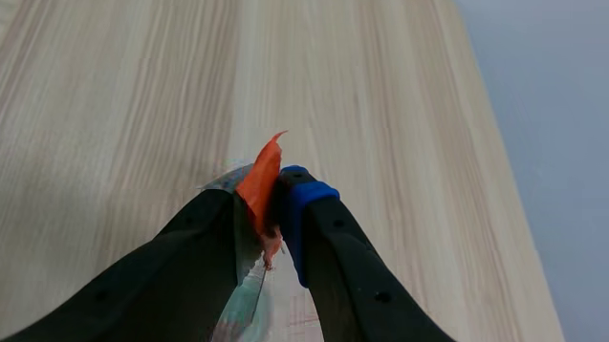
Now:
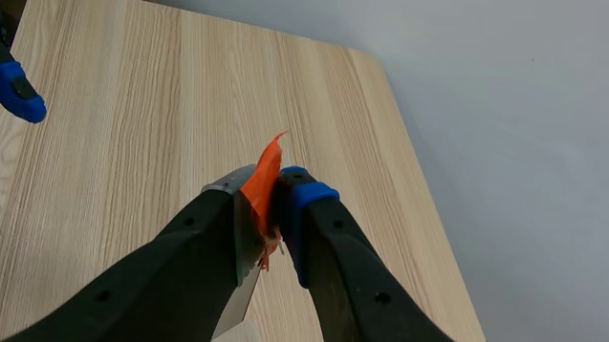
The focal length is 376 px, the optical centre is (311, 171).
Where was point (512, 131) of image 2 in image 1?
[596, 114]
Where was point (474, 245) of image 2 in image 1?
hidden
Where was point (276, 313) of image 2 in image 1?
hidden
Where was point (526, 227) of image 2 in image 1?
[575, 228]
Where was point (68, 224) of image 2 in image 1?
[88, 91]
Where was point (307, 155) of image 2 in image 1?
[383, 84]
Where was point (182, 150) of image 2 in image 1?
[241, 39]
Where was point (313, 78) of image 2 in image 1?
[392, 4]
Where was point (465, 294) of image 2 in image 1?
[542, 282]
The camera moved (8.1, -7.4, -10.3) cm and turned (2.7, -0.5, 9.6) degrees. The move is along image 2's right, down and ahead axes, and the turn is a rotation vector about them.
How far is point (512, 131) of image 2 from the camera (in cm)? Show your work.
Same point in image 1: (596, 114)
Lens distortion: too large to triangulate
Depth by eye ≈ 77.3 cm
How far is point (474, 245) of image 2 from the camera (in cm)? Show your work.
Same point in image 1: hidden, so can't triangulate
Depth by eye ≈ 102.9 cm
